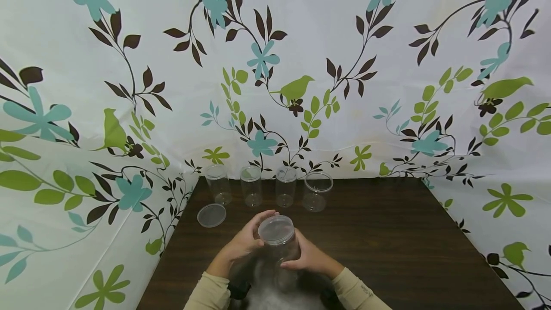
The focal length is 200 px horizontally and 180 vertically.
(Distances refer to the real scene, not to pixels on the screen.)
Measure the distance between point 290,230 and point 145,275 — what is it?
425 millimetres

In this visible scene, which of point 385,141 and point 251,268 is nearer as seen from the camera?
point 251,268

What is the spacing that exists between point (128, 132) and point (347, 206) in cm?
75.4

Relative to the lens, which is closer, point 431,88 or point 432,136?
point 431,88

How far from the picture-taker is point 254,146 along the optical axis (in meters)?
0.684

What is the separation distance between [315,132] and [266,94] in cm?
20.0

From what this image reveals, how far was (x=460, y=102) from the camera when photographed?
55.4cm

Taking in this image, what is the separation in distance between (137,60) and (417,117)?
2.455ft

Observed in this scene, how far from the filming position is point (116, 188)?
1.439 feet

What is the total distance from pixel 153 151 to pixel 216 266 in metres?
0.333

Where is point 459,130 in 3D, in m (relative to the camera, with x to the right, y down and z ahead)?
(0.559, -0.083, 0.608)

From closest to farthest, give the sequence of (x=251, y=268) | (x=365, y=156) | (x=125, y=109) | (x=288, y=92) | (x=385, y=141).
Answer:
(x=125, y=109), (x=288, y=92), (x=251, y=268), (x=385, y=141), (x=365, y=156)

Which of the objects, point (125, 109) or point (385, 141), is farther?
point (385, 141)

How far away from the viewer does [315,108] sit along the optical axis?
55.3 centimetres

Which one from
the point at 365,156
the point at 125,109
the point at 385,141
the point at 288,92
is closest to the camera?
the point at 125,109

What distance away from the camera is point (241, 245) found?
17.59 inches

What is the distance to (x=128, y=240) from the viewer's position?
1.566 ft

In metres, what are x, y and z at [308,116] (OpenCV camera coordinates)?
(0.088, -0.124, 0.578)

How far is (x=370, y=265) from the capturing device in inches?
23.10

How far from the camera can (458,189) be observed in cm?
70.6

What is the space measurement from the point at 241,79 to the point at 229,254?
0.464 m

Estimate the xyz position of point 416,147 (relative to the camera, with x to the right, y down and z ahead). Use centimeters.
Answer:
(47.7, -3.0, 67.8)

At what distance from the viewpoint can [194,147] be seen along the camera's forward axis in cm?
66.5
